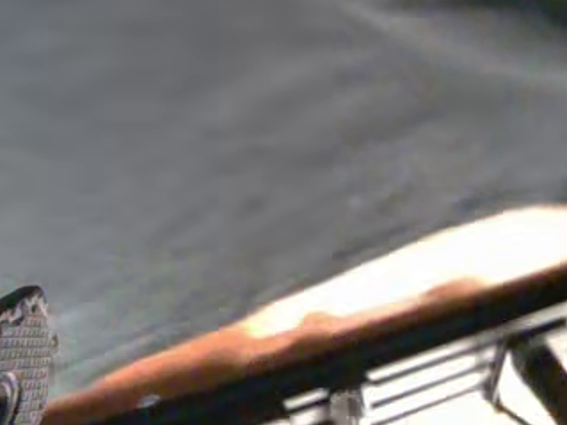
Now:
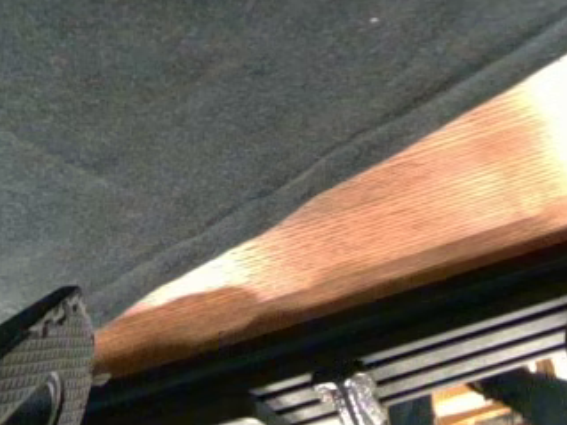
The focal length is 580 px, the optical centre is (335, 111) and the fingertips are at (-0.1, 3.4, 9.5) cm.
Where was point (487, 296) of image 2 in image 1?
[448, 333]
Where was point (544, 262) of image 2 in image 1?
[482, 311]
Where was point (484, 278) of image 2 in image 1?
[445, 321]
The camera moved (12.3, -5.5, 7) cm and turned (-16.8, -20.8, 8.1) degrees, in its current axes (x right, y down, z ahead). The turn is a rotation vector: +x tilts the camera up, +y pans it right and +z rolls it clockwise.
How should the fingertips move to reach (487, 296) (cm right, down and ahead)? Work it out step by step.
Same point in image 1: (448, 333)
Lens distortion: small
Without the rotation = (448, 333) rotated by (16.8, 20.8, -8.1) degrees = (701, 136)
Shift in x = 701 − 487 = 214 px
Pixels from centre = 701 − 335 = 366 px
Depth = (focal length × move right − pixels from centre × move ahead) ÷ shift = (580 × 12.3 − 366 × 7) ÷ 214 = (7134 − 2562) ÷ 214 = 4572 ÷ 214 = 21.4 cm
Right of the camera = (x − centre x) × depth ÷ focal length = (487 − 335) × 21.4 ÷ 580 = 5.6 cm
Down from the camera = (y − centre y) × depth ÷ focal length = (296 − 111) × 21.4 ÷ 580 = 6.8 cm
Offset = (right, down, depth) − fingertips = (5.6, 6.8, 21.4) − (-0.1, 3.4, 9.5) = (5.7, 3.4, 11.9) cm
Between the fingers? no
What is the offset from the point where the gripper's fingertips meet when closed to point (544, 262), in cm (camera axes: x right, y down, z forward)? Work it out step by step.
Same point in image 1: (482, 311)
Lens distortion: small
Without the rotation = (482, 311) rotated by (16.8, 20.8, -8.1) degrees = (745, 110)
Shift in x = 745 − 544 = 201 px
Pixels from centre = 745 − 335 = 410 px
Depth = (focal length × move right − pixels from centre × move ahead) ÷ shift = (580 × 12.3 − 410 × 7) ÷ 201 = (7134 − 2870) ÷ 201 = 4264 ÷ 201 = 21.2 cm
Right of the camera = (x − centre x) × depth ÷ focal length = (544 − 335) × 21.2 ÷ 580 = 7.6 cm
Down from the camera = (y − centre y) × depth ÷ focal length = (262 − 111) × 21.2 ÷ 580 = 5.5 cm
Offset = (right, down, depth) − fingertips = (7.6, 5.5, 21.2) − (-0.1, 3.4, 9.5) = (7.7, 2.1, 11.7) cm
Between the fingers? no
